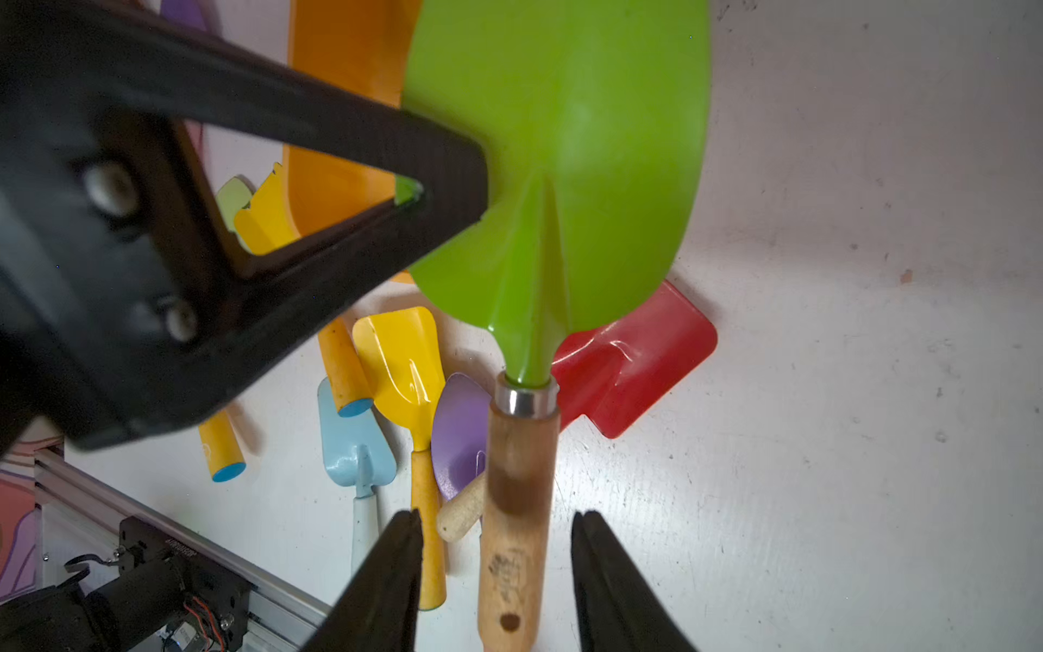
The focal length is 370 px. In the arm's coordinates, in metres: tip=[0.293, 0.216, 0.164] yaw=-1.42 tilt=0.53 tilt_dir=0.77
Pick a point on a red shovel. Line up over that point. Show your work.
Red shovel: at (621, 363)
Going straight down, the gripper lands at: (517, 516)
Offset right in the picture: about 0.024 m
Offset up in the picture: about 0.024 m
Picture right, in the arm's axes = (cos(yaw), sin(yaw)) = (cos(-1.42), sin(-1.42)) = (0.150, -0.989)
Picture up, in the arm's axes = (-sin(yaw), cos(yaw)) = (0.989, 0.150)
Move = offset right * picture right + offset up * picture up = 0.024 * (0.150, -0.989) + 0.024 * (0.989, 0.150) = (0.027, -0.020) m
New position = tip + move = (0.293, 0.216) + (0.027, -0.020) = (0.320, 0.196) m
Length of the move = sqrt(0.027^2 + (-0.020)^2) = 0.034 m
Lined up already (within 0.02 m)? 0.034 >= 0.02, so no
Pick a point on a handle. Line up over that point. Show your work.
Handle: at (425, 490)
Going straight down, the gripper lands at: (517, 516)
Offset right in the picture: about -0.113 m
Offset up in the picture: about -0.072 m (measured in the arm's xy plane; from this camera angle, the point appears above the landing spot)
Picture right, in the arm's axes = (cos(yaw), sin(yaw)) = (cos(-1.42), sin(-1.42)) = (0.150, -0.989)
Picture up, in the arm's axes = (-sin(yaw), cos(yaw)) = (0.989, 0.150)
Move = offset right * picture right + offset up * picture up = -0.113 * (0.150, -0.989) + (-0.072) * (0.989, 0.150) = (-0.088, 0.101) m
New position = tip + move = (0.293, 0.216) + (-0.088, 0.101) = (0.205, 0.317) m
Length of the move = sqrt((-0.088)^2 + 0.101^2) = 0.134 m
Lined up already (within 0.02 m)? 0.134 >= 0.02, so no
